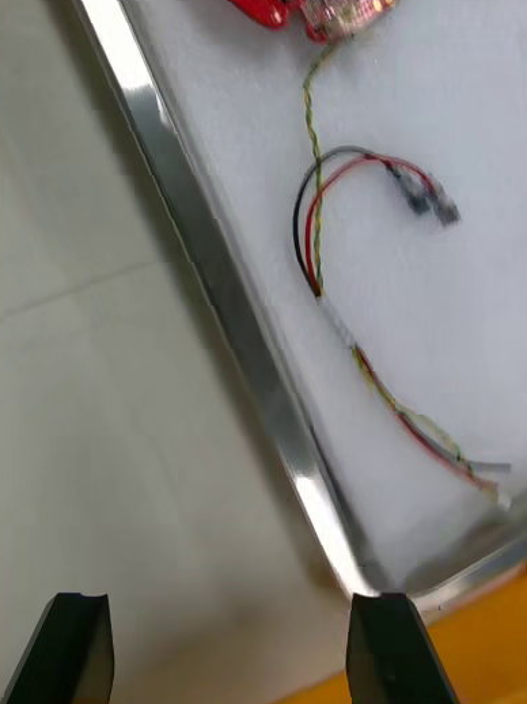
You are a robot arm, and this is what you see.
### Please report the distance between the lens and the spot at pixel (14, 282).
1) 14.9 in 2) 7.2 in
2

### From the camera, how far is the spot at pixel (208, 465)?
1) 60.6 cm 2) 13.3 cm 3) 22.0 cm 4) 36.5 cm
3

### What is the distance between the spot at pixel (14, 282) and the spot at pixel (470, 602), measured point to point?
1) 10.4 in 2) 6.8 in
1

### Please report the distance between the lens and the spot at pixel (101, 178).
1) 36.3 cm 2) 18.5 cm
2

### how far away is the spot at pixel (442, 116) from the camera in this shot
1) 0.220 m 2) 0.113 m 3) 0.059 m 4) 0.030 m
1

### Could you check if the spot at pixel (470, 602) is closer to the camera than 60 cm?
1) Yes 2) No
1

